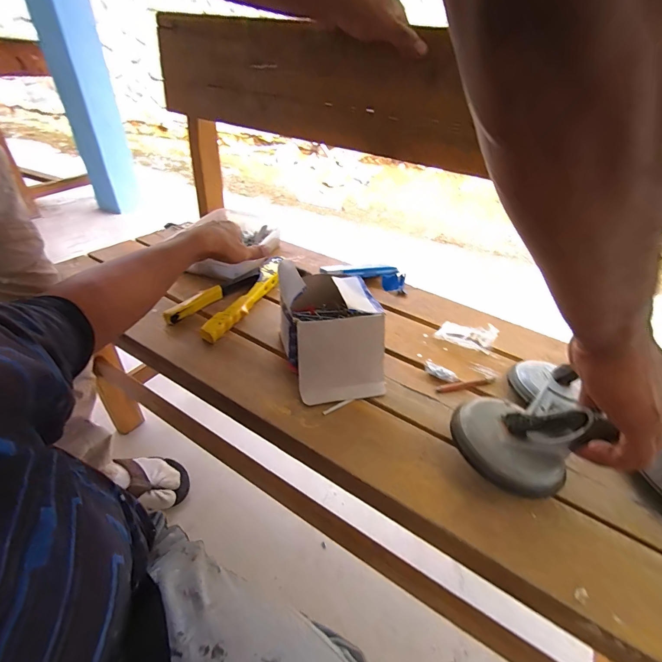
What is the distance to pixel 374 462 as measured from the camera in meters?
0.37

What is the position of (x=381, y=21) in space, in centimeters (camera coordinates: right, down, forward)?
(5.9, -35.7, 39.2)

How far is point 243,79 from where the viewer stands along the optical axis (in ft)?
1.95

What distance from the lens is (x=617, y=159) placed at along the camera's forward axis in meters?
0.17

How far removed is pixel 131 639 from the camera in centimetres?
32.1

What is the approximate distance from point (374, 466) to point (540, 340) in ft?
1.28

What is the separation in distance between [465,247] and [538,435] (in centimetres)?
211.9

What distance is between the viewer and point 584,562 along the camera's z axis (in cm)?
30.7

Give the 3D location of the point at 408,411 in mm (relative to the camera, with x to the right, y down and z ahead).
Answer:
(98, 102, 430)

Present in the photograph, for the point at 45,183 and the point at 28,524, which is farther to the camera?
the point at 45,183

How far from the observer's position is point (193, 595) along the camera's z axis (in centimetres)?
35.1

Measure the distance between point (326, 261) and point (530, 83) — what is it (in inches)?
22.04

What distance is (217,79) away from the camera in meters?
0.60

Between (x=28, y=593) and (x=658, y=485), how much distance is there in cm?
51.5

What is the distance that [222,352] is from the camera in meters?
0.48

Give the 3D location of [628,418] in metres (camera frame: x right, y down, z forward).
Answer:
(0.236, 0.069, 0.269)

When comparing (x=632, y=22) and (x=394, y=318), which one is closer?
(x=632, y=22)

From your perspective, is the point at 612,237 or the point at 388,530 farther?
the point at 388,530

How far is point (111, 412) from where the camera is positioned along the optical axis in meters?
0.75

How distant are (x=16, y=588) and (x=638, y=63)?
35.2cm

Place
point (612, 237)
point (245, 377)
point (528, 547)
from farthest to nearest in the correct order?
point (245, 377), point (528, 547), point (612, 237)

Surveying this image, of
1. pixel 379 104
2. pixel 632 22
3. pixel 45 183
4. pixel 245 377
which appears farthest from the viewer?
pixel 45 183

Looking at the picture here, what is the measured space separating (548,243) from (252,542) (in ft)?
2.42
